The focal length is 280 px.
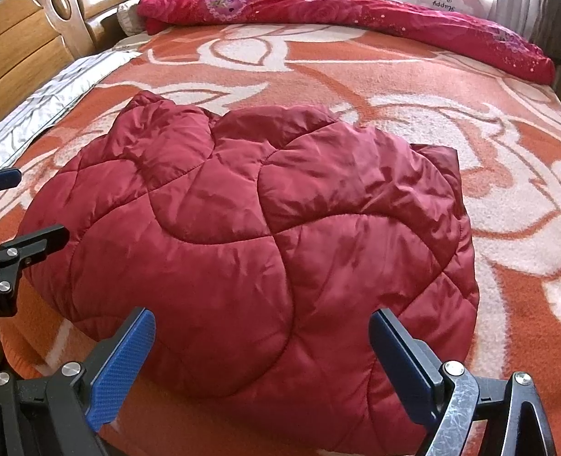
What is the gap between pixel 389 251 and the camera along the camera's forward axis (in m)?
0.20

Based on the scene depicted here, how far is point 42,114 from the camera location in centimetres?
56.8

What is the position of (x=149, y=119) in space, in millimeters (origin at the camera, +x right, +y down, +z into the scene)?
(-171, -146, 326)

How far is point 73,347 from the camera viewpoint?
24.7 cm

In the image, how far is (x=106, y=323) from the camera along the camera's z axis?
0.19 meters

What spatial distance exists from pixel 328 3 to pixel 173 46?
0.58 m

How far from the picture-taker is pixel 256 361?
0.17 meters

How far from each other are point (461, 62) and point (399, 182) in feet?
2.67

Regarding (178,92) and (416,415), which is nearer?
(416,415)

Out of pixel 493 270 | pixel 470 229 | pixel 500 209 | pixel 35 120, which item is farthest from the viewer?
pixel 35 120

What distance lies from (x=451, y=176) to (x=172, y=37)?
1.11m

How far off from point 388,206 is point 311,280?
0.299ft

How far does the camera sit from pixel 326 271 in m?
0.19

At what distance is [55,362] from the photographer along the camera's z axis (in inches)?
9.69

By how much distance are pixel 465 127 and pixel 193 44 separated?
2.808ft

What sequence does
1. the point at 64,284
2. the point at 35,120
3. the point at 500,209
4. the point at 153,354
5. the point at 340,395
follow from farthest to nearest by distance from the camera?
the point at 35,120
the point at 500,209
the point at 64,284
the point at 153,354
the point at 340,395

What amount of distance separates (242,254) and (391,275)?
0.351 ft

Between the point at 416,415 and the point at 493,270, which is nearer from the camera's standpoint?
the point at 416,415

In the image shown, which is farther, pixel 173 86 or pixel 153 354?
pixel 173 86

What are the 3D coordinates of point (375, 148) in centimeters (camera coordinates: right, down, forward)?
(9.3, -7.7, 25.8)

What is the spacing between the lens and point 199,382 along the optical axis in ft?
0.55

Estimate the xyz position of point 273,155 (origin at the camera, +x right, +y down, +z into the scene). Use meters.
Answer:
(-0.006, -0.068, 0.259)

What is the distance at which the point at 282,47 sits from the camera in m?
0.69
